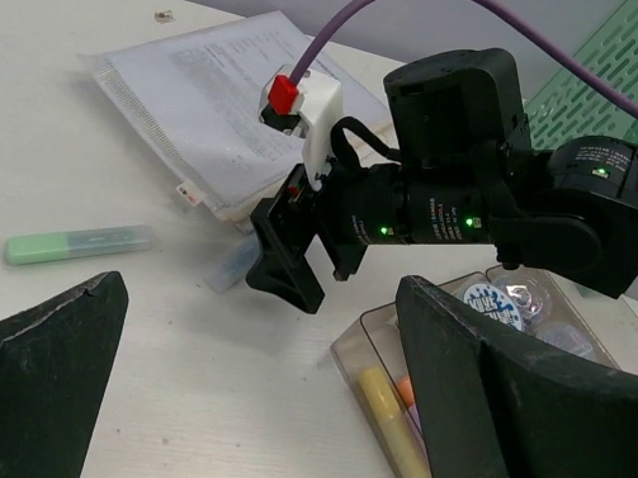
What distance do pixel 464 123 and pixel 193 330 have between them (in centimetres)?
26.5

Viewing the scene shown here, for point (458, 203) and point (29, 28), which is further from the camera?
point (29, 28)

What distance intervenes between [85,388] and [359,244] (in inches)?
10.30

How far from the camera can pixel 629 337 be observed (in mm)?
549

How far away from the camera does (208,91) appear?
1.786ft

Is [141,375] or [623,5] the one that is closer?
[141,375]

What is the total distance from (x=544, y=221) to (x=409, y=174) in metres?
0.087

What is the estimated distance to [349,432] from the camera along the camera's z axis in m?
0.415

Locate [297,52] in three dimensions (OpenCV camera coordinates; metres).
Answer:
(-0.029, -0.249, 0.659)

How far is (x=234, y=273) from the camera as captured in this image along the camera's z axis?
453 millimetres

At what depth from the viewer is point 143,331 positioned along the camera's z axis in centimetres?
39.3

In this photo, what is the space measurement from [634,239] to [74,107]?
1.593 ft

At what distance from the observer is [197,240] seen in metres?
0.458

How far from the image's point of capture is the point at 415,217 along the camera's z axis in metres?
0.324

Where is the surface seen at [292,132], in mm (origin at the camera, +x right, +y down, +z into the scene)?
(-18, -71, 330)

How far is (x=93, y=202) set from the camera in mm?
438

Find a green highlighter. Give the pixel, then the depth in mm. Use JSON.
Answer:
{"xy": [78, 244], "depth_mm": 397}

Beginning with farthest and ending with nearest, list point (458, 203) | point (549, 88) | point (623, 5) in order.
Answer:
1. point (549, 88)
2. point (623, 5)
3. point (458, 203)
